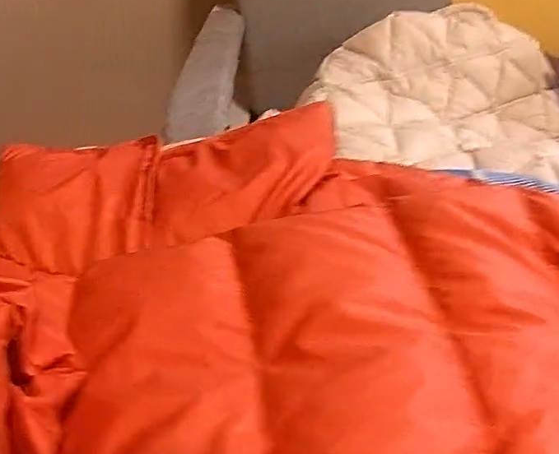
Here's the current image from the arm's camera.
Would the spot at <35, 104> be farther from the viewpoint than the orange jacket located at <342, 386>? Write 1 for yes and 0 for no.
1
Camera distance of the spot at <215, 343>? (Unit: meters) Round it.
0.17 meters, roughly.
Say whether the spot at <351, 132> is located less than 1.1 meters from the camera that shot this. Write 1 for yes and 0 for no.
1
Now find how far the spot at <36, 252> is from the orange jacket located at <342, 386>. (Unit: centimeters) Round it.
Straight line: 19 centimeters.
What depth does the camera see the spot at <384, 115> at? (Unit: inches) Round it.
Approximately 26 inches.
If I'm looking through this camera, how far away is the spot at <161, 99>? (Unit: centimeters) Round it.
Maybe 137 centimeters.
